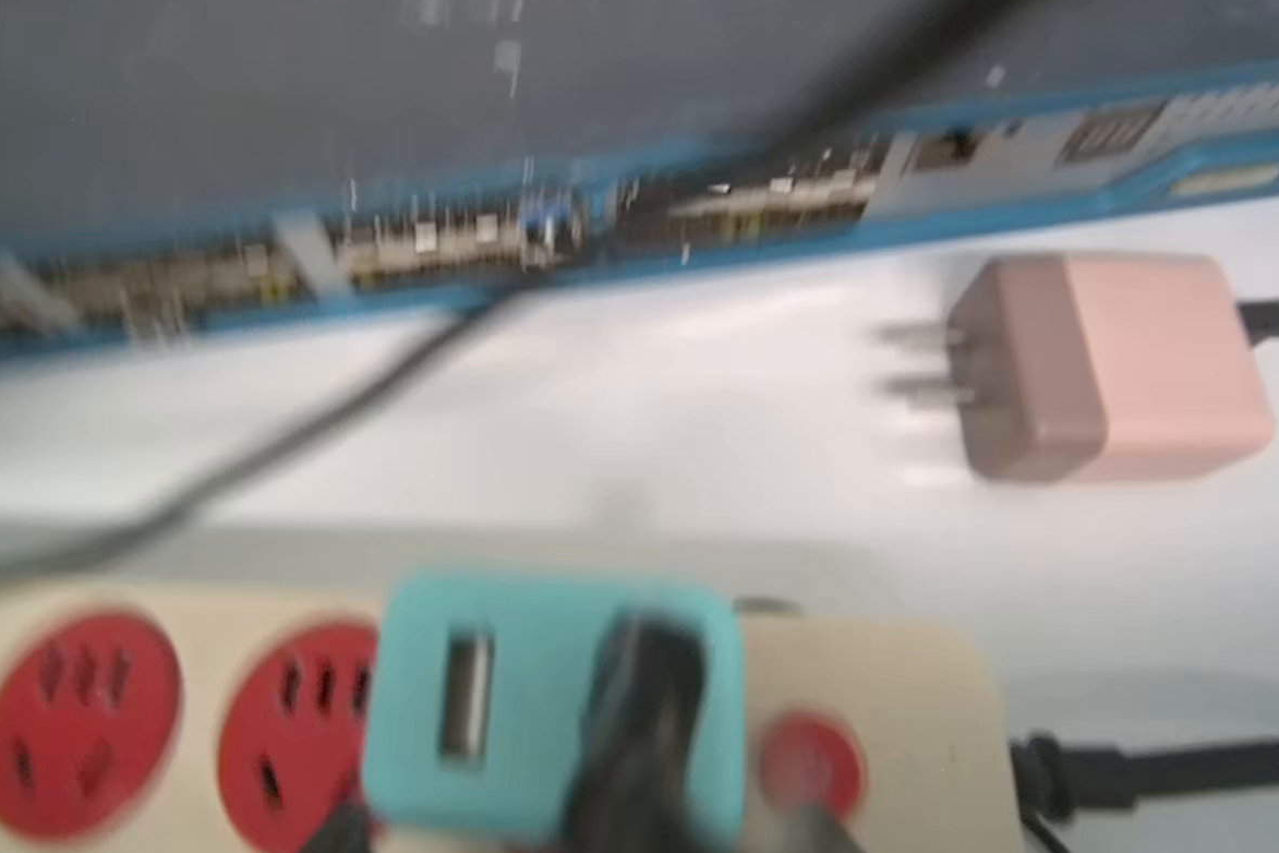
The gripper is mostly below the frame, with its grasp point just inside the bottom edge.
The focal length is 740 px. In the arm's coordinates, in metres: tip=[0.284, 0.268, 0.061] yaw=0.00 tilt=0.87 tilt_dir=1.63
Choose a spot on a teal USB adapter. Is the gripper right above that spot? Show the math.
Teal USB adapter: pixel (555, 695)
Spot straight below the gripper: (577, 839)
Error right in the picture ~ -0.001 m
Error up in the picture ~ 0.015 m
Picture right, in the arm's axes = (cos(yaw), sin(yaw)) = (cos(0.00), sin(0.00)) = (1.000, 0.000)
Picture up, in the arm's axes = (-sin(yaw), cos(yaw)) = (0.000, 1.000)
Move = error right * picture right + error up * picture up = -0.001 * (1.000, 0.000) + 0.015 * (0.000, 1.000) = (-0.001, 0.015) m
New position = tip + move = (0.284, 0.268) + (-0.001, 0.015) = (0.283, 0.283) m
Length of the move = sqrt((-0.001)**2 + 0.015**2) = 0.015 m
Lined up (within 0.02 m)? 0.015 < 0.02, so yes
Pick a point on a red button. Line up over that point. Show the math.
Red button: pixel (806, 766)
Spot straight below the gripper: (577, 839)
Error right in the picture ~ 0.034 m
Error up in the picture ~ 0.008 m
Picture right, in the arm's axes = (cos(yaw), sin(yaw)) = (cos(0.00), sin(0.00)) = (1.000, 0.000)
Picture up, in the arm's axes = (-sin(yaw), cos(yaw)) = (0.000, 1.000)
Move = error right * picture right + error up * picture up = 0.034 * (1.000, 0.000) + 0.008 * (0.000, 1.000) = (0.034, 0.008) m
New position = tip + move = (0.284, 0.268) + (0.034, 0.008) = (0.318, 0.276) m
Length of the move = sqrt(0.034**2 + 0.008**2) = 0.035 m
Already lined up (within 0.02 m)? 0.035 >= 0.02, so no
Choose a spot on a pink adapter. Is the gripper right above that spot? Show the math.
Pink adapter: pixel (1117, 368)
Spot straight below the gripper: (577, 839)
Error right in the picture ~ 0.101 m
Error up in the picture ~ 0.074 m
Picture right, in the arm's axes = (cos(yaw), sin(yaw)) = (cos(0.00), sin(0.00)) = (1.000, 0.000)
Picture up, in the arm's axes = (-sin(yaw), cos(yaw)) = (0.000, 1.000)
Move = error right * picture right + error up * picture up = 0.101 * (1.000, 0.000) + 0.074 * (0.000, 1.000) = (0.101, 0.074) m
New position = tip + move = (0.284, 0.268) + (0.101, 0.074) = (0.385, 0.342) m
Length of the move = sqrt(0.101**2 + 0.074**2) = 0.125 m
Lined up (within 0.02 m)? 0.125 >= 0.02, so no
